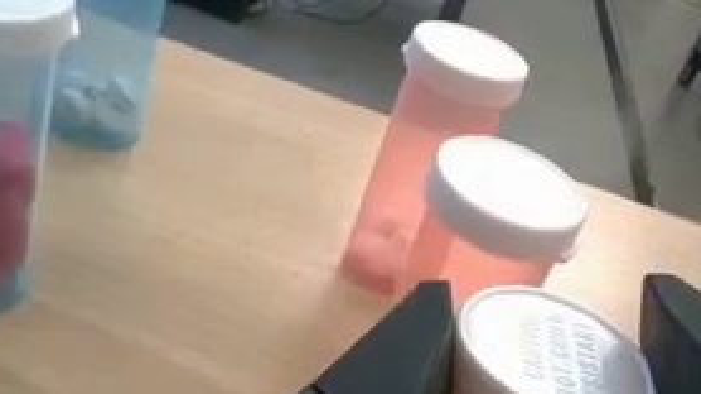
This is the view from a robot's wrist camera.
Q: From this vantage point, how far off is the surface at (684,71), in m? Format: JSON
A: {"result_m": 3.692}
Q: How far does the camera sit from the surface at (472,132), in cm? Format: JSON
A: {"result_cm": 17.4}
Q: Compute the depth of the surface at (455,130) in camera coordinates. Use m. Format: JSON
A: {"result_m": 0.173}
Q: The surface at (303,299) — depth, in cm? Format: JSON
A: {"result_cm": 19.5}
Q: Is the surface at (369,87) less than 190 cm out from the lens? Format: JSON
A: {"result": false}
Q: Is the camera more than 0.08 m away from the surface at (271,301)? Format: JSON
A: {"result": true}
